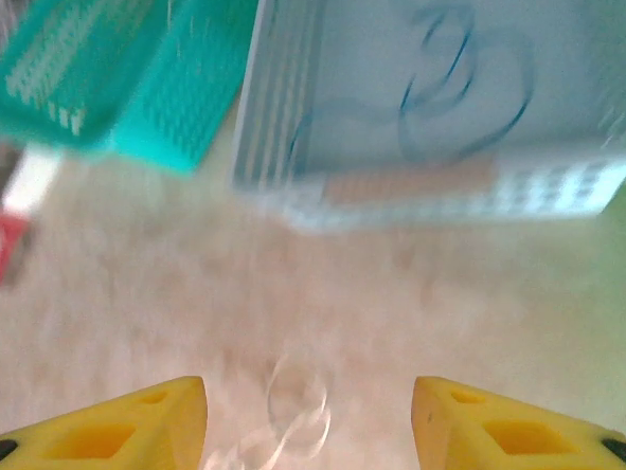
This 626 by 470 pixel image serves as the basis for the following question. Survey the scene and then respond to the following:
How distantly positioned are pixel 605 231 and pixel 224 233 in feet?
0.854

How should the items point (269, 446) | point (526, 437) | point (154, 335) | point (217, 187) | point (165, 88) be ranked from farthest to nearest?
point (217, 187)
point (154, 335)
point (165, 88)
point (269, 446)
point (526, 437)

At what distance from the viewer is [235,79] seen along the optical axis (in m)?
0.386

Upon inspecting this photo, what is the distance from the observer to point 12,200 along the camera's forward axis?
0.447 metres

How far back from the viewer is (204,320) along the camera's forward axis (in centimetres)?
31.9

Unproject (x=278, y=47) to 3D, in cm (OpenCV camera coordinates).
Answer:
(-2.6, -13.7, 30.4)

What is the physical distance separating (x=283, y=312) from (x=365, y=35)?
239mm

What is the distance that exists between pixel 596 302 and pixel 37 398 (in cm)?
43.7

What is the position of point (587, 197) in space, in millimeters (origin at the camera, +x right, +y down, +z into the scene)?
(140, -19, 213)

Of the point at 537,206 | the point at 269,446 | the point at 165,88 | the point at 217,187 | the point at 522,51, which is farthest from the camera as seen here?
the point at 217,187

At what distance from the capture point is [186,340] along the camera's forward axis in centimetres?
31.9

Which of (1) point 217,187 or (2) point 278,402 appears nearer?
(2) point 278,402

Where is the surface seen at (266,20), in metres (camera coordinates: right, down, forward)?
(-0.033, -0.151, 0.293)

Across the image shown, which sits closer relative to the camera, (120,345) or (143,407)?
(143,407)

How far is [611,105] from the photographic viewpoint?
0.222 meters

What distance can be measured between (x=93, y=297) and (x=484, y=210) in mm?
342

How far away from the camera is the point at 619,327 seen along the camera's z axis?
21.0 cm

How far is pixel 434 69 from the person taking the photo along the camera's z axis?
0.310m

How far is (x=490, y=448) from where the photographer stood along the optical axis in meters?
0.062

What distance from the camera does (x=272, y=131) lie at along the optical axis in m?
0.287

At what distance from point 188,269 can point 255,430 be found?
0.465ft

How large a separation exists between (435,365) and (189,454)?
0.614ft
